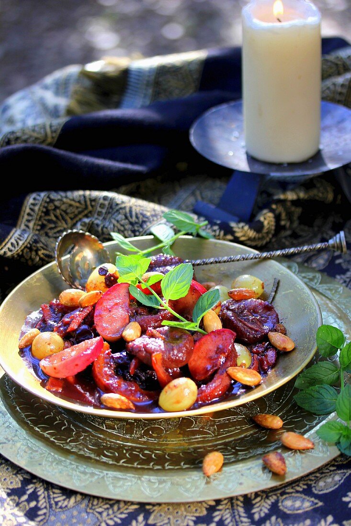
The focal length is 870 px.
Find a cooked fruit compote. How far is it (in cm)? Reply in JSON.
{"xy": [153, 338], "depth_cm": 54.1}
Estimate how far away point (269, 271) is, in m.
0.634
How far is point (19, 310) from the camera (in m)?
0.613
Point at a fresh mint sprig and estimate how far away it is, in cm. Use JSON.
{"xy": [167, 288], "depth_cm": 54.9}
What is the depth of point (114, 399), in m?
0.517
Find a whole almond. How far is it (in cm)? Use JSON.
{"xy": [244, 376], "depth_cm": 52.8}
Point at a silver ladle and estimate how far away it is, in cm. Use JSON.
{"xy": [99, 255], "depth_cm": 66.4}
